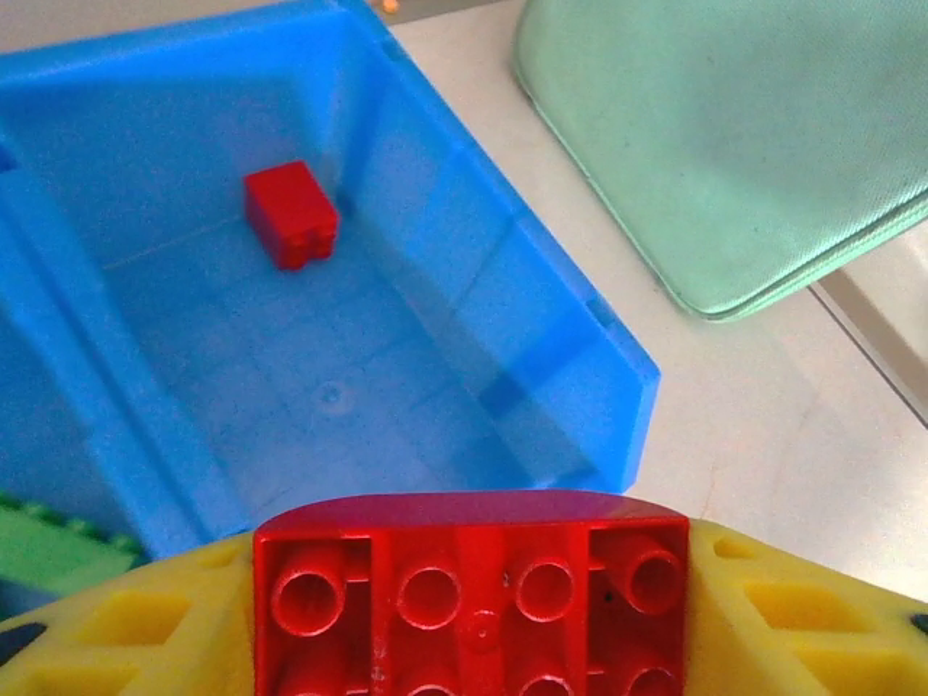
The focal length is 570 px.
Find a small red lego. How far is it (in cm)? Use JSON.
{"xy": [292, 213], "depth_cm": 27.3}
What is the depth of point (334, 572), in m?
0.073
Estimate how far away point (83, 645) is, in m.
0.061
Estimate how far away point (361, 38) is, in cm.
23.3
